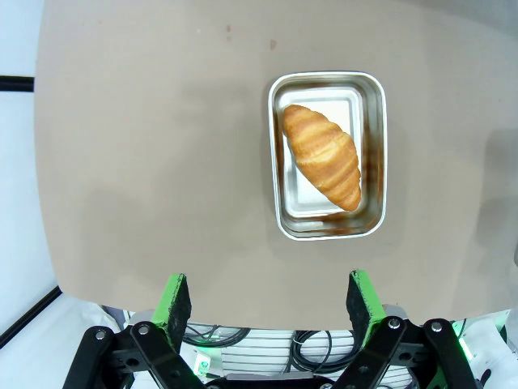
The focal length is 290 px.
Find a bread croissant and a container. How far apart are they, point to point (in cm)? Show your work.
Bread croissant: pixel (324, 150), depth ≈ 30.8 cm
Container: pixel (350, 97), depth ≈ 33.4 cm
Difference across the image ≈ 8.3 cm
Depth difference = 33.4 − 30.8 = 2.6 cm
Total distance = √(difference across the image² + depth difference²) = √(8.3² + 2.6²) = 8.7 cm
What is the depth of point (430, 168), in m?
0.354
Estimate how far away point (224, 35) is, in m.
0.322
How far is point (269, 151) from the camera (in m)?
0.359
